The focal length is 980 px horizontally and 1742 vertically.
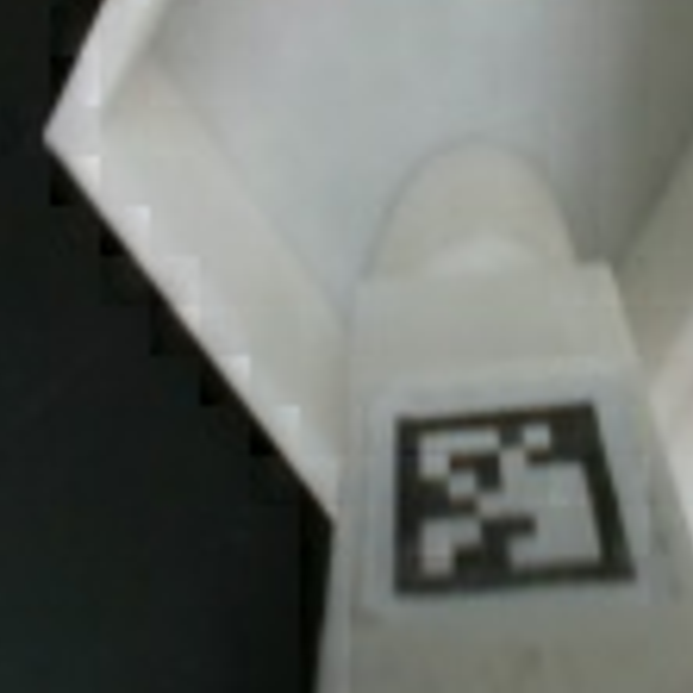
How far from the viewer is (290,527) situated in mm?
161

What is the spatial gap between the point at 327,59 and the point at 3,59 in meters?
0.046

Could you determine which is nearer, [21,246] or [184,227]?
[184,227]

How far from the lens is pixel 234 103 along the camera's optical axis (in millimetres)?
145

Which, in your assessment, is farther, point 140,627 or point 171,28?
point 140,627

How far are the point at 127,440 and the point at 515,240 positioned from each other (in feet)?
0.218

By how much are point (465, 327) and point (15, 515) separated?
0.093 m

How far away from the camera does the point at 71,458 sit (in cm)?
16.1

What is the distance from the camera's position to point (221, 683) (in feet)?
0.551

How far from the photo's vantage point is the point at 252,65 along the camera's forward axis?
0.144 m

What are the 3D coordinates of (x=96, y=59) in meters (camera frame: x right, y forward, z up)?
(-0.029, 0.119, 0.019)

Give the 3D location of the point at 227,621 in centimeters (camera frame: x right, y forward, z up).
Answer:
(-1.9, 16.5, -2.5)

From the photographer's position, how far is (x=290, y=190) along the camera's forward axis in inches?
5.80

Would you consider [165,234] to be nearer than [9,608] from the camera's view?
Yes

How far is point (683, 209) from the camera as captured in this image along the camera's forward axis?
0.135 m

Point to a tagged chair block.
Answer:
(508,546)

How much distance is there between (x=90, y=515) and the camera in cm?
16.3

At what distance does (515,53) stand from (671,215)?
0.026 metres
